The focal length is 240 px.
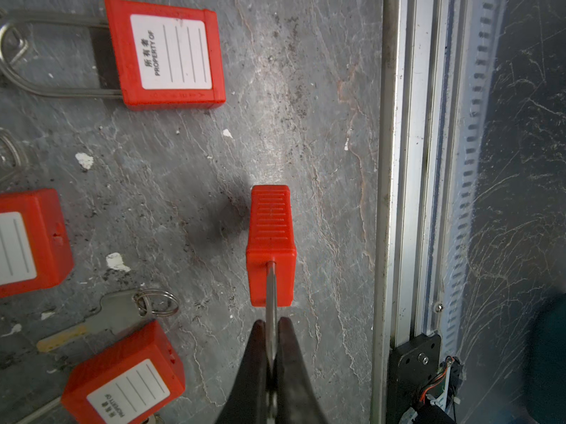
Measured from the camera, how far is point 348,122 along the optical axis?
17.6cm

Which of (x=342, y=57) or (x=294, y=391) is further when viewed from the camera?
(x=342, y=57)

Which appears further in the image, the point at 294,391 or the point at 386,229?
the point at 386,229

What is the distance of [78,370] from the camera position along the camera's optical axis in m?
0.124

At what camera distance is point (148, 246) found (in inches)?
5.19

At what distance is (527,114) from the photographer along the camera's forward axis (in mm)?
283

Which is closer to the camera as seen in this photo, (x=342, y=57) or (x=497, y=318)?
(x=342, y=57)

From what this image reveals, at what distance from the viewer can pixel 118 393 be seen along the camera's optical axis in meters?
0.122

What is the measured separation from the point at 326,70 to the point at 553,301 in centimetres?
57.7

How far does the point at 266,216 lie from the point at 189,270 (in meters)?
0.070

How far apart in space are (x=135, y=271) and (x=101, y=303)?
0.021 m

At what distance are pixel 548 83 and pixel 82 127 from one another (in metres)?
0.465

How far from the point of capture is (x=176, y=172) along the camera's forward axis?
130 millimetres

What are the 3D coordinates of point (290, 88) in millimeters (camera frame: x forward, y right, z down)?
(150, 5, -75)

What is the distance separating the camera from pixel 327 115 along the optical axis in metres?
0.167

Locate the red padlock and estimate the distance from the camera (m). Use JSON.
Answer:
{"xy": [270, 235], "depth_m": 0.099}

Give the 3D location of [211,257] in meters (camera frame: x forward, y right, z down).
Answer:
(0.150, -0.046, 0.026)

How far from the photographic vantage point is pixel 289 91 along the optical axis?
150mm
